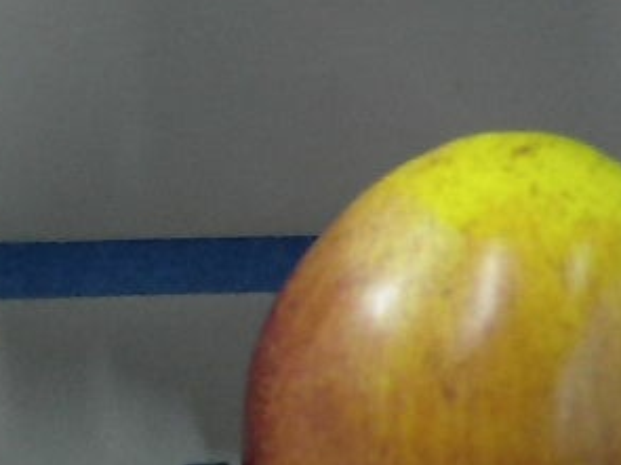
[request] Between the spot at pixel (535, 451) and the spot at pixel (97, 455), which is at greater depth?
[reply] It's the spot at pixel (97, 455).
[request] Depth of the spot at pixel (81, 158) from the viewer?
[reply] Roughly 188 mm from the viewpoint.
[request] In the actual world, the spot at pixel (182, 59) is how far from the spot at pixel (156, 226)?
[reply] About 32 mm apart.
